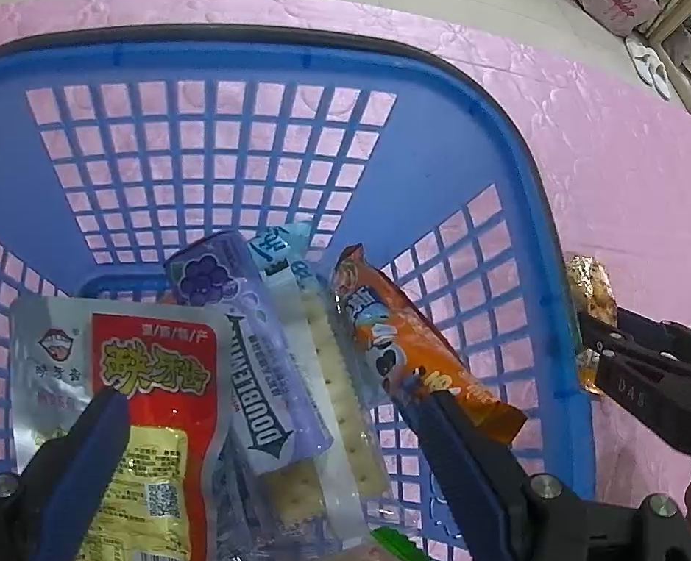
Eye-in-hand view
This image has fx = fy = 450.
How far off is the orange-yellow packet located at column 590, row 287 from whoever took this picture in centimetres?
I'd say 26.6 cm.

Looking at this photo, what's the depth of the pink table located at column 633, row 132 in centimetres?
Looks like 35.8 cm.

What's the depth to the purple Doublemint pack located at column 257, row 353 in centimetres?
The depth is 13.1 cm.

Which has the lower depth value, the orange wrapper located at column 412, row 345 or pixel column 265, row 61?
pixel column 265, row 61

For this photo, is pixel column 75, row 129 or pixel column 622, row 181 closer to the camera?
Pixel column 75, row 129.

